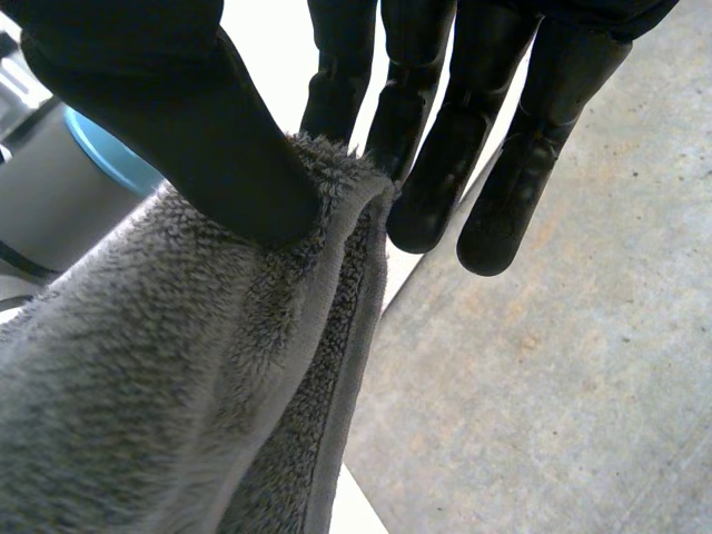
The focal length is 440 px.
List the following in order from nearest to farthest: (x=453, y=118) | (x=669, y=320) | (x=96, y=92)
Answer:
(x=96, y=92), (x=453, y=118), (x=669, y=320)

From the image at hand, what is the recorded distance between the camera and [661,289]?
629 mm

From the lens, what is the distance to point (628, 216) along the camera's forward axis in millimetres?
706

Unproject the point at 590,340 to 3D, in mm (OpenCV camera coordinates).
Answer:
(364, 119, 666)

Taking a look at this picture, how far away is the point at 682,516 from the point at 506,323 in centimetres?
34.5

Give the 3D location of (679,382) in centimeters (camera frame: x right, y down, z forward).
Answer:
(42.9, 15.6, 56.9)

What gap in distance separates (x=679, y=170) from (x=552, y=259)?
0.230 metres

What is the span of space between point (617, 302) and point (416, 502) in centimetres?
46.4

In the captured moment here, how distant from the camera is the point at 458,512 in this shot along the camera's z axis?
688 mm

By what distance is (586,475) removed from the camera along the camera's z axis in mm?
594

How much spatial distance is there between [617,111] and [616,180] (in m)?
0.149

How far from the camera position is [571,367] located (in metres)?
0.668

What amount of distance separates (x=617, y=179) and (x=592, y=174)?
1.86 inches

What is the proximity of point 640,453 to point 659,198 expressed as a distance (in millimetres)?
385

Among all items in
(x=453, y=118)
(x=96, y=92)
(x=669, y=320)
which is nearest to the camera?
(x=96, y=92)

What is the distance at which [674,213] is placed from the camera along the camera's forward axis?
25.97 inches

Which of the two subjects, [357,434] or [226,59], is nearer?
[226,59]

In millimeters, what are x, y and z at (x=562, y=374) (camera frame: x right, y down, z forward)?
(324, 171, 672)

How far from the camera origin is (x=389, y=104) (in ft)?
0.447

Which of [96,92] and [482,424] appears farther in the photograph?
[482,424]

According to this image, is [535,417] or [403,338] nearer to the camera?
[535,417]

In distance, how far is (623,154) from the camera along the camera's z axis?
29.78 inches

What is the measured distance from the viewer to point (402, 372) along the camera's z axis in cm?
88.8
